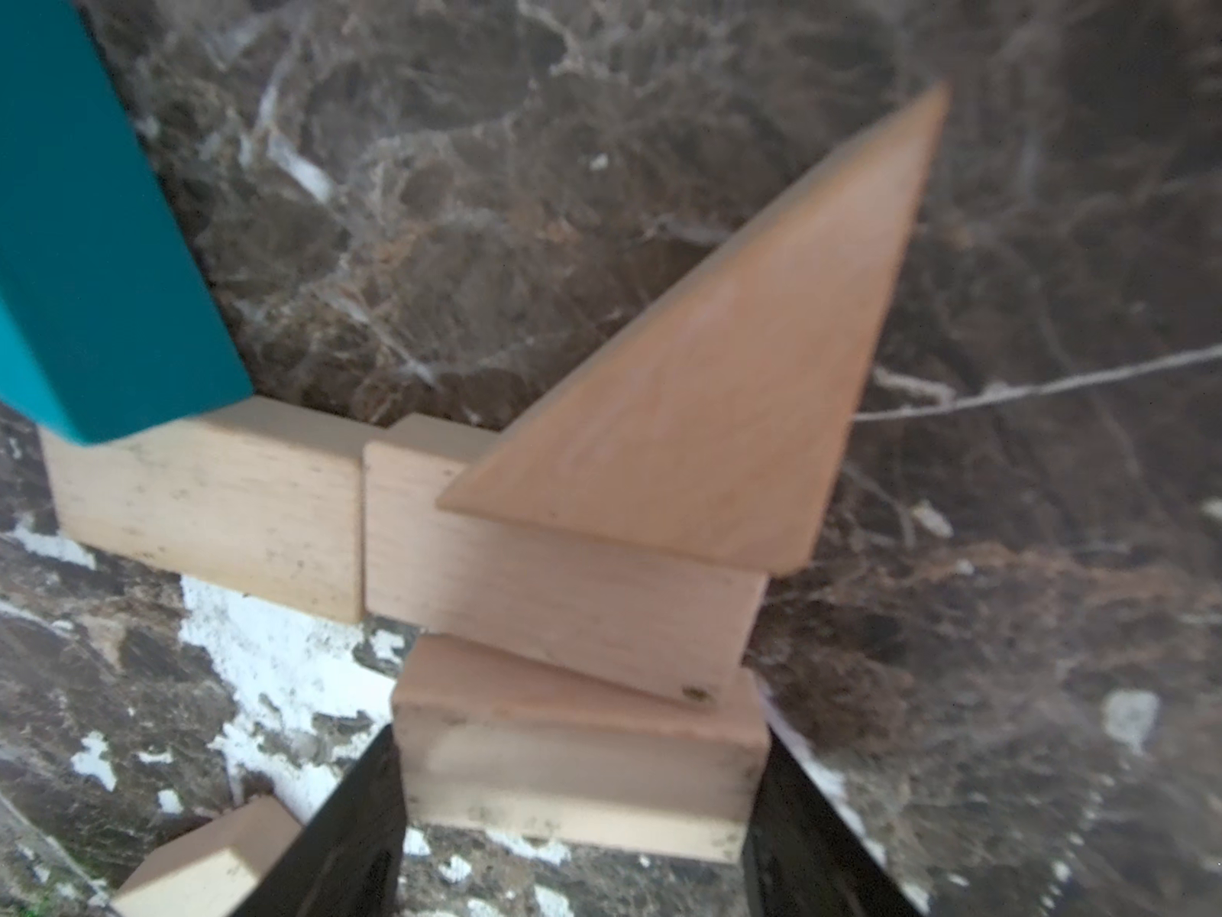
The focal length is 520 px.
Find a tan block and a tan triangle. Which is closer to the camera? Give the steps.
Tan block: pixel (581, 785), depth ≈ 8.3 cm
Tan triangle: pixel (699, 382), depth ≈ 4.8 cm
Comparison: 4.8 < 8.3
Closer: tan triangle
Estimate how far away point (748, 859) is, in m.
0.09
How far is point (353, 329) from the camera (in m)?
0.09
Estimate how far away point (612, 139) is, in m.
0.07
